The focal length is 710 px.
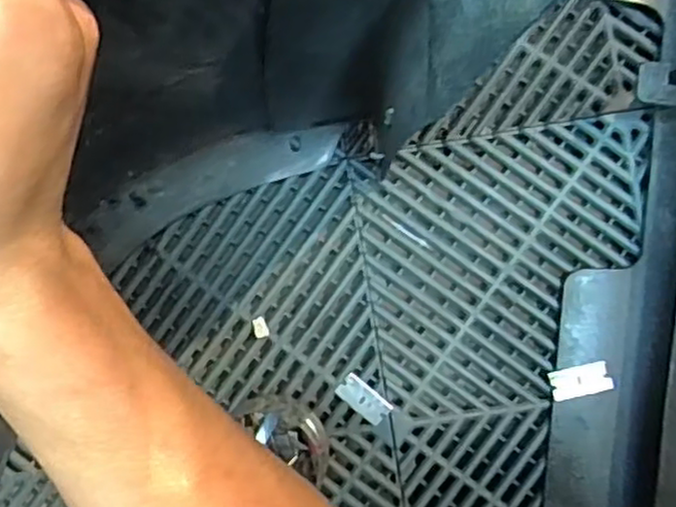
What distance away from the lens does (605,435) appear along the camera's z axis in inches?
19.94

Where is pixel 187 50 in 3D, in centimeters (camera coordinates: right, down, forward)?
(-8.0, -10.7, 37.3)

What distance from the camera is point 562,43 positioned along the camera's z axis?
524mm

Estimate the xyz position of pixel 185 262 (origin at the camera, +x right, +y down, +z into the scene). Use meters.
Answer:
(-0.115, 0.007, 0.532)

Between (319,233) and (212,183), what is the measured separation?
0.088m

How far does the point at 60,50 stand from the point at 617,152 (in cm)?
44.5

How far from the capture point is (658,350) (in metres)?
0.492

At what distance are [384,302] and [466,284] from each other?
0.061 metres

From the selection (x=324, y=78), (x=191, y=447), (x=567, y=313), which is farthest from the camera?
(x=567, y=313)

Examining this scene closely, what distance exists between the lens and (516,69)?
1.721 feet

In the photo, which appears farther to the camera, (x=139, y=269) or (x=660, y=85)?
(x=139, y=269)

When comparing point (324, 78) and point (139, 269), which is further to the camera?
point (139, 269)

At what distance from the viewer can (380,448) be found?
51.9 cm

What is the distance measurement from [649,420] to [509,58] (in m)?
0.268

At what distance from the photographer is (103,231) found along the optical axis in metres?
0.518

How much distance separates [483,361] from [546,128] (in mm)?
174

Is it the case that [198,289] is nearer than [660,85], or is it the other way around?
[660,85]

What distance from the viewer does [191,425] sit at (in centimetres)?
22.1

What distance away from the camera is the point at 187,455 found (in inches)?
8.58

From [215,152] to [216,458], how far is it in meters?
0.338

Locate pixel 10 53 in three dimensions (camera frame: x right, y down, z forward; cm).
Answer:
(-7.2, -4.4, 15.1)

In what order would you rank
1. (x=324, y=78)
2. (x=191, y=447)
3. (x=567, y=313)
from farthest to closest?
(x=567, y=313)
(x=324, y=78)
(x=191, y=447)

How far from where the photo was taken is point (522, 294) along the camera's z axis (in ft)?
1.708
